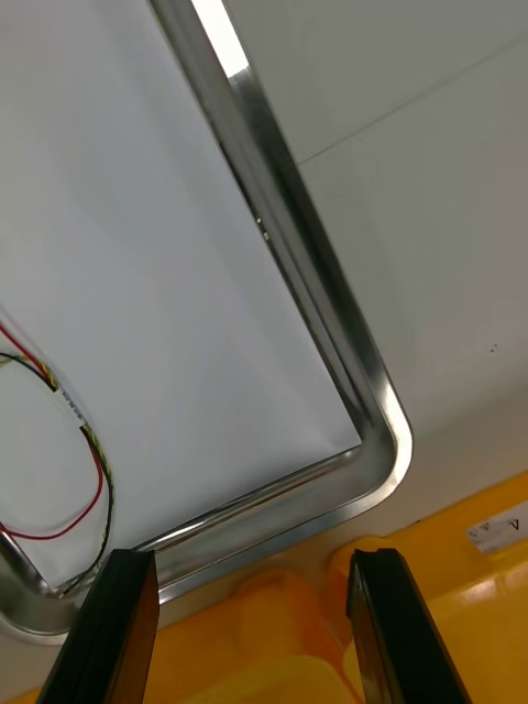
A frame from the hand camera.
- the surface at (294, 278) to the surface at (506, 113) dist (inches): 5
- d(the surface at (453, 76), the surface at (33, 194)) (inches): 8
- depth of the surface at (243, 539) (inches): 10
